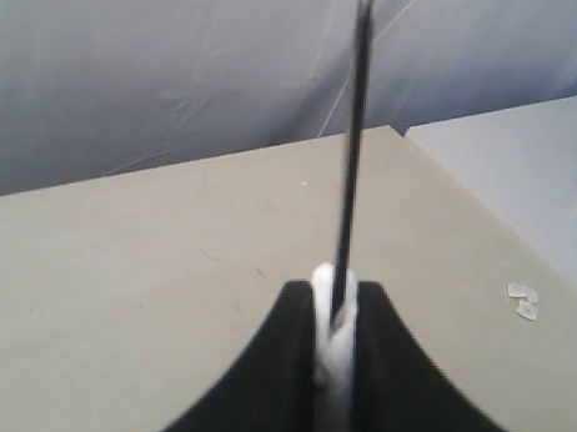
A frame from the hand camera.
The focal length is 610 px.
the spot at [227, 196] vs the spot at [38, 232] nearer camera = spot at [38, 232]
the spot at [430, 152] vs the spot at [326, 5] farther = spot at [430, 152]
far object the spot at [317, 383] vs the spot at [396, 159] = spot at [396, 159]
